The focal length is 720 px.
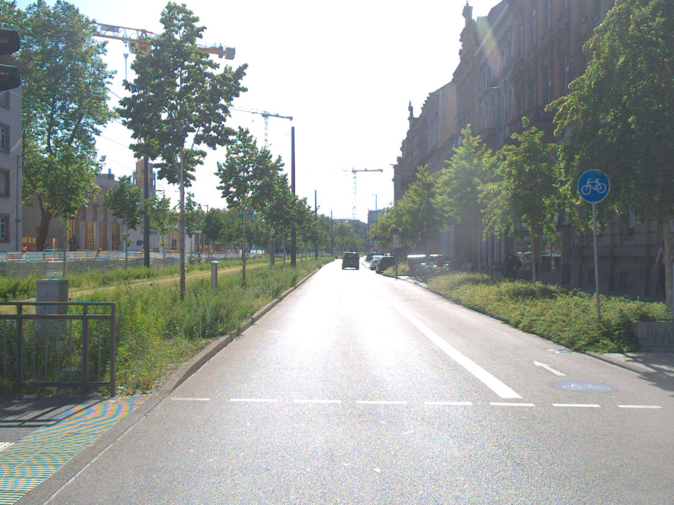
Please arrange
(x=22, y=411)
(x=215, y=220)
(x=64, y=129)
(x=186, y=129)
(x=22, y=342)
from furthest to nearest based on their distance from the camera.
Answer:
(x=215, y=220)
(x=64, y=129)
(x=186, y=129)
(x=22, y=342)
(x=22, y=411)

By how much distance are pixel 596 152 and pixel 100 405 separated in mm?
10439

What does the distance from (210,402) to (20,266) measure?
27.0 meters

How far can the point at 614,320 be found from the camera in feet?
43.2

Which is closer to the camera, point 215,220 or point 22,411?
point 22,411

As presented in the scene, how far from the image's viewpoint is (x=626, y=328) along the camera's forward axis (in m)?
12.8

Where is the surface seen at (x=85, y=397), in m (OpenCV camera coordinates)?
(-2.67, 1.47, 7.73)

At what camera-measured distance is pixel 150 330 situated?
11276 mm

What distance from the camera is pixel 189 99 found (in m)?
14.5

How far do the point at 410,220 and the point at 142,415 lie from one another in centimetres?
4905

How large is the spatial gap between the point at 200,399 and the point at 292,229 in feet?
155

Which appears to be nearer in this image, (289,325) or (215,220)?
(289,325)

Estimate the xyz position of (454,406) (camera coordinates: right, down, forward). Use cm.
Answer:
(124, 156, 760)

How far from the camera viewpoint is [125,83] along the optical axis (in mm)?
13852

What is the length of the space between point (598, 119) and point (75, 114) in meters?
52.9

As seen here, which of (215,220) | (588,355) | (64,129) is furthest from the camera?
(215,220)

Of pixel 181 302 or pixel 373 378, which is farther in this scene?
pixel 181 302

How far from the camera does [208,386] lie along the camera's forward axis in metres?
8.55

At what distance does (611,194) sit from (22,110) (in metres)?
53.1

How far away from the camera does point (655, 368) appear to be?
33.7 ft

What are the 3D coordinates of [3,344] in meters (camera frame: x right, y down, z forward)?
(-3.92, 1.03, 8.59)

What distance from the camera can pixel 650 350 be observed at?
1226 cm

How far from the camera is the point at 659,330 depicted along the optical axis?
41.1 feet
